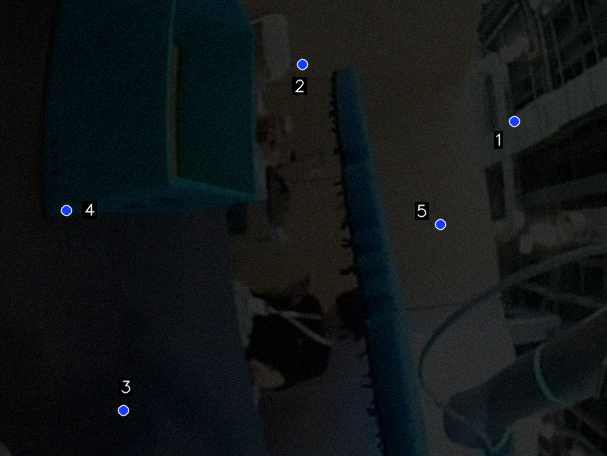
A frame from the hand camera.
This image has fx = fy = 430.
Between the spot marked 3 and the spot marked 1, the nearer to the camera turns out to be the spot marked 3.
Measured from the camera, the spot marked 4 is 0.37 m away.
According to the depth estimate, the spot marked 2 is 2.61 m from the camera.
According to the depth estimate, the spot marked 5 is 2.41 m from the camera.
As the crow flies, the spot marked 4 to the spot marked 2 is 2.46 m.
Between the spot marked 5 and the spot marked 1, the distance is 4.90 m.
